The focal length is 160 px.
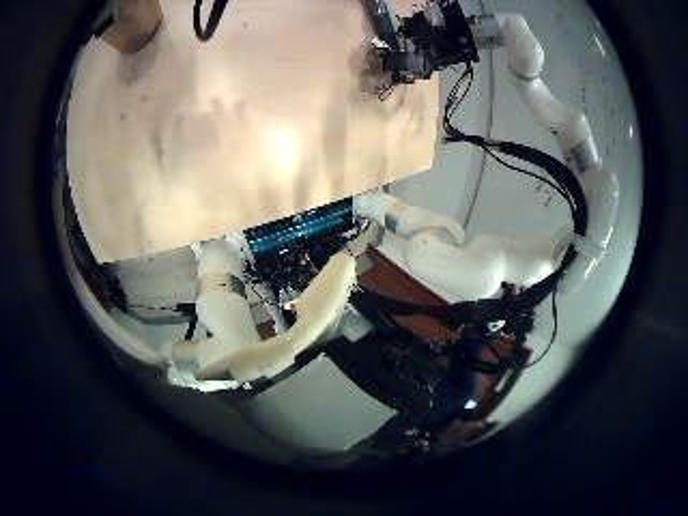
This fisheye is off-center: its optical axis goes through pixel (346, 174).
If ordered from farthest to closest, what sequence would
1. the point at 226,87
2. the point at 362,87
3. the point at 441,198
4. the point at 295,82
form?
the point at 441,198 → the point at 362,87 → the point at 295,82 → the point at 226,87

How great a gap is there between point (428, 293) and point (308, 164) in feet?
5.06

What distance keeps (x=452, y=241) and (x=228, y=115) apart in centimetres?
47.6

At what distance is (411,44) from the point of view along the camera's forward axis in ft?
0.88

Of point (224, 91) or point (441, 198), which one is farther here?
point (441, 198)

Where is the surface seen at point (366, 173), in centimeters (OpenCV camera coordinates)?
(5.7, -0.4, 45.4)

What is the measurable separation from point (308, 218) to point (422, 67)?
1.549 ft

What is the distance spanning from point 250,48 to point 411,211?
489mm

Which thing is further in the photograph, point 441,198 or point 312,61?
point 441,198

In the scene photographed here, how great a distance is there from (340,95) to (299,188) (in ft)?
0.74

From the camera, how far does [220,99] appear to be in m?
0.21

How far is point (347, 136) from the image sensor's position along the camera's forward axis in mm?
384

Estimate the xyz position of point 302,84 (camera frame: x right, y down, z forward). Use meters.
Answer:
(-0.087, -0.175, 0.287)

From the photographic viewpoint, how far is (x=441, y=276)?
21.9 cm

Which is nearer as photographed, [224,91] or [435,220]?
[224,91]

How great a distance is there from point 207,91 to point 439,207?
1431mm

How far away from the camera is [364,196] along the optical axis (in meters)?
0.50

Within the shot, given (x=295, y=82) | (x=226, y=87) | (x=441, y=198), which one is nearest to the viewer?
(x=226, y=87)

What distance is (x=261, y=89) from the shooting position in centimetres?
24.7

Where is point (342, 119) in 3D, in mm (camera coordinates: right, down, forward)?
(-8, -127, 362)

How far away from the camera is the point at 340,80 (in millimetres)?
331

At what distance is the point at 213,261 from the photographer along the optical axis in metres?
0.23

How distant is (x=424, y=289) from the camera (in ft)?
3.81
